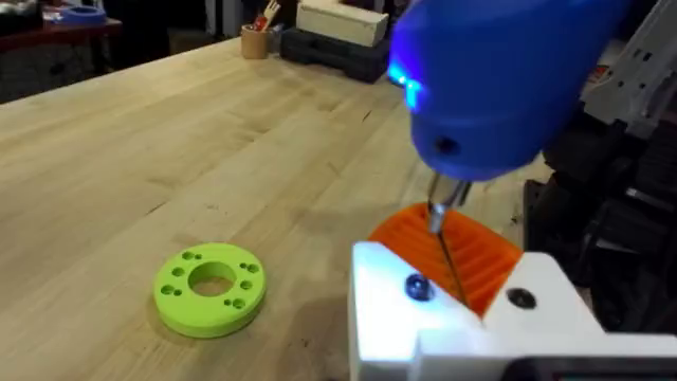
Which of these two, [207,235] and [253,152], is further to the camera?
[253,152]

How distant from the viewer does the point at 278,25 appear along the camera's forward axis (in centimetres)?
92.9

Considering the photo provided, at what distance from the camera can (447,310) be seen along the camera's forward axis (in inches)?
4.28

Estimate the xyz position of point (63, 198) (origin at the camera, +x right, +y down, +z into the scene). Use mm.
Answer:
(-282, 4, 400)

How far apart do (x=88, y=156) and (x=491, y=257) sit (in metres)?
0.491

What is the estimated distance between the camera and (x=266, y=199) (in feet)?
1.487

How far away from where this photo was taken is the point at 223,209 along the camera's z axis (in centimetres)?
42.8

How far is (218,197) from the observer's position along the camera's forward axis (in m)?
0.443

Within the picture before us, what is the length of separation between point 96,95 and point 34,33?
0.897 meters

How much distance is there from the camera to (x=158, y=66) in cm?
74.0

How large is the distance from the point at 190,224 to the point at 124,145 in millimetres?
185

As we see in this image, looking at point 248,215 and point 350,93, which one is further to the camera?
point 350,93

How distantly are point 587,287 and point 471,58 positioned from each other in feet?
1.392

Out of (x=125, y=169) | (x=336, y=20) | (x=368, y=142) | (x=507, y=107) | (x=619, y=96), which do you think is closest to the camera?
(x=507, y=107)

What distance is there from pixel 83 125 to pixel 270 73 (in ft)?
1.265

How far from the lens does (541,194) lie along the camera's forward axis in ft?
1.597

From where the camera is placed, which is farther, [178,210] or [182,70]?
[182,70]

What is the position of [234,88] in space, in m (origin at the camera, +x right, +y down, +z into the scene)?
(-0.186, -0.195, 0.707)

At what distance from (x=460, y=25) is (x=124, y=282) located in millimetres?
343

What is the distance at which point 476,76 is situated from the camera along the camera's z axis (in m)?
0.081

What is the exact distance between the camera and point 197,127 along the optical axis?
0.566 m

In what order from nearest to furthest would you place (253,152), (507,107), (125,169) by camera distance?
1. (507,107)
2. (125,169)
3. (253,152)

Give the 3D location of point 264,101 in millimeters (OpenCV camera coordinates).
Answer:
(-125, -166, 684)
